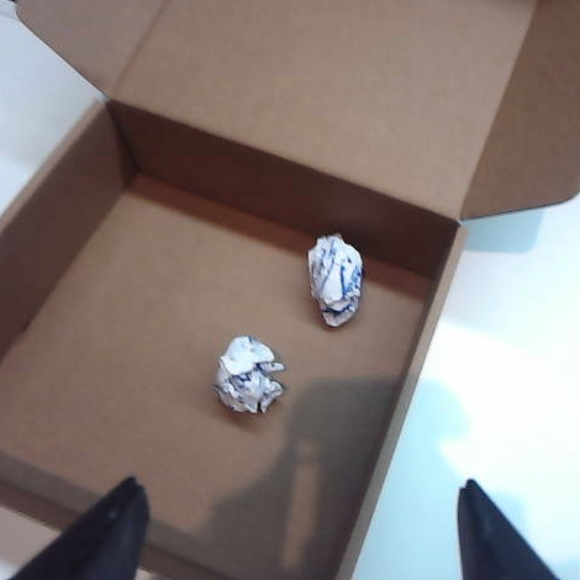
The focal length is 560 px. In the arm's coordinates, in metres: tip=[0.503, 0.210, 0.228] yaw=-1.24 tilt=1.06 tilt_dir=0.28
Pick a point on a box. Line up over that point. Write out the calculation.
Box: pixel (272, 120)
Where the gripper would land: (303, 562)
Gap right in the image ≈ -0.030 m
Gap up in the image ≈ 0.201 m
Image right, in the arm's axes = (cos(yaw), sin(yaw)) = (cos(-1.24), sin(-1.24)) = (0.325, -0.946)
Image up, in the arm's axes = (-sin(yaw), cos(yaw)) = (0.946, 0.325)
Move = gap right × image right + gap up × image up = -0.030 × (0.325, -0.946) + 0.201 × (0.946, 0.325) = (0.180, 0.094) m
Goal = tip + move = (0.503, 0.210) + (0.180, 0.094) = (0.683, 0.304) m
Distance to move = √(0.180² + 0.094²) = 0.203 m
Already lined up (within 0.02 m)? 0.203 ≥ 0.02, so no
